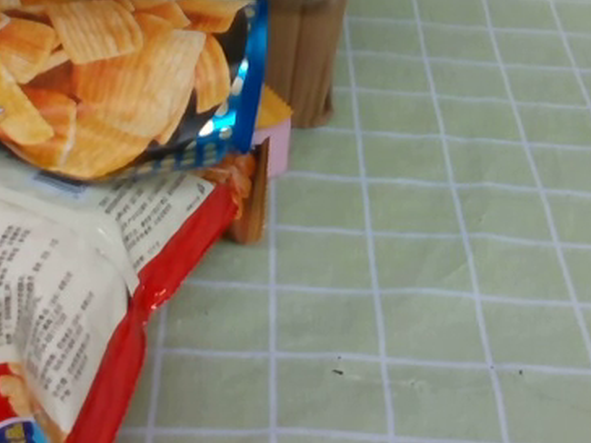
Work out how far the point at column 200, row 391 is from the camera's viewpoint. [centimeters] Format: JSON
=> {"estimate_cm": 40.9}
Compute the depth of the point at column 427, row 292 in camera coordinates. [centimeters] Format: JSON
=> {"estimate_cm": 46.8}
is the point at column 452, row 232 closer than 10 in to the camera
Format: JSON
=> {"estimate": false}
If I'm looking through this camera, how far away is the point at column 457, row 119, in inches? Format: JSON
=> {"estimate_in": 22.7}
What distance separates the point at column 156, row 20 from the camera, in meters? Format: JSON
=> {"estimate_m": 0.413}
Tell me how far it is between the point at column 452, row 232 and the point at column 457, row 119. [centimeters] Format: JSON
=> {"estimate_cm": 10.1}
